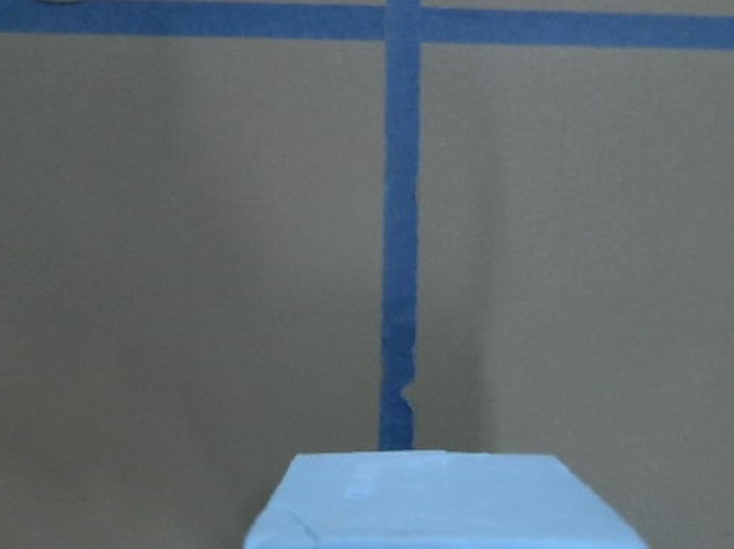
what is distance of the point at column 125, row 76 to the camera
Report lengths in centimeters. 18.6 cm
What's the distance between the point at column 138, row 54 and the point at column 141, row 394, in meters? 0.093 m
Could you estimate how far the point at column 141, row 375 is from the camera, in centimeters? 18.6 cm
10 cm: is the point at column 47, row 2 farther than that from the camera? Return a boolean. true
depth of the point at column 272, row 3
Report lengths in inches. 7.4 in
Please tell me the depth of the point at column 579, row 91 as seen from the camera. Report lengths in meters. 0.190 m
